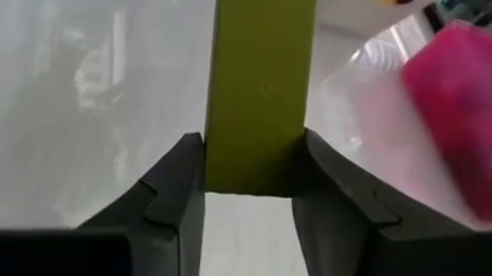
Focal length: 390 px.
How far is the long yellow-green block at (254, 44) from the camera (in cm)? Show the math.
True size ≈ 2.4 cm
Opposite edges: (212, 41), (311, 49)
Size in pixels = sqrt((311 - 212)^2 + (49 - 41)^2) = 99 px
Distance from the camera = focal length * true size / size in pixels = 390 * 2.4 / 99 = 9.5 cm
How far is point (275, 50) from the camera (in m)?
0.094
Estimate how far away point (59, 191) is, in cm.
17.9
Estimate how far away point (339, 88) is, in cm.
34.0
